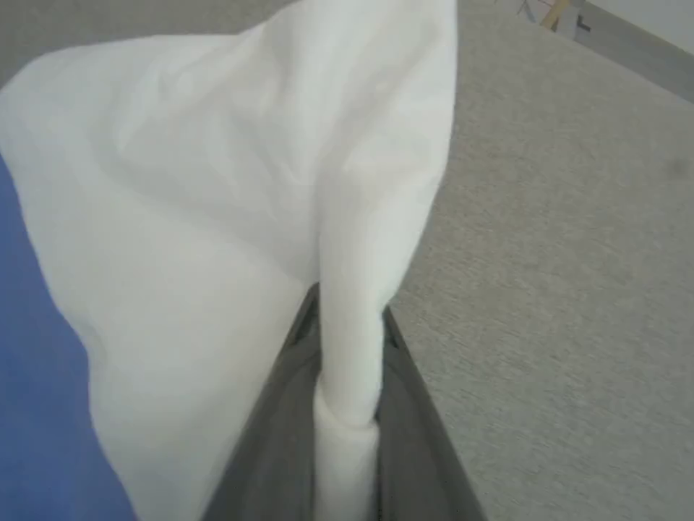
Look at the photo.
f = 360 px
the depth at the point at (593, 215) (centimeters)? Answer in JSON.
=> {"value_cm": 20.3}
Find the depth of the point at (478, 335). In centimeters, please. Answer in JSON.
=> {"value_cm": 16.8}
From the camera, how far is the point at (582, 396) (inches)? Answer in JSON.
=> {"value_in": 6.6}
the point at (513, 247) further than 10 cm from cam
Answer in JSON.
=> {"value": true}
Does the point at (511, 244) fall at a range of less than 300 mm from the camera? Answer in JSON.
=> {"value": true}
